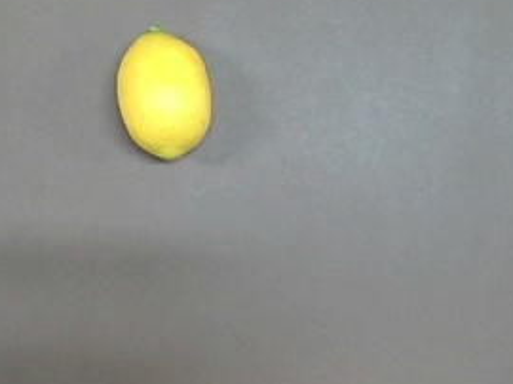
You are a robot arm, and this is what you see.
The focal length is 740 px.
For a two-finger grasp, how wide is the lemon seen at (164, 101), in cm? 6.2 cm, roughly.
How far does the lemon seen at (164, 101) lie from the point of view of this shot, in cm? 49.1 cm, roughly.
